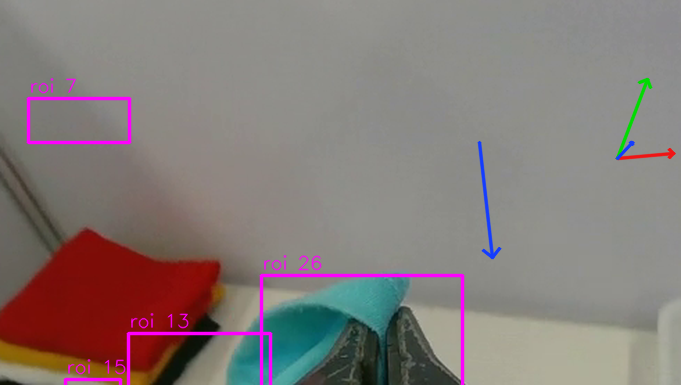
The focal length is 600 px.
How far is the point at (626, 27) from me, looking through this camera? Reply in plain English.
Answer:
Looks like 0.544 meters.
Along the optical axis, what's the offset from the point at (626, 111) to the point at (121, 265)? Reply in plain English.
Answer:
Just about 0.342 meters.
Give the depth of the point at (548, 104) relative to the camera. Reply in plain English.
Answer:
I'd say 0.618 meters.
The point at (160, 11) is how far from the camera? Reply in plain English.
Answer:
Maybe 0.727 meters.
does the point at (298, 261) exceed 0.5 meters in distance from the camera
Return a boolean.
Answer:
true
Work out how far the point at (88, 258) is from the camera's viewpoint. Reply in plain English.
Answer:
It's about 0.929 meters away.
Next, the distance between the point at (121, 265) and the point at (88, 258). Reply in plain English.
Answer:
About 0.048 meters.
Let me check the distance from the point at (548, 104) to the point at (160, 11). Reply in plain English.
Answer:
Somewhere around 0.451 meters.
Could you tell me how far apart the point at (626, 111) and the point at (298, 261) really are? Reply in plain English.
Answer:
Roughly 0.510 meters in a straight line.
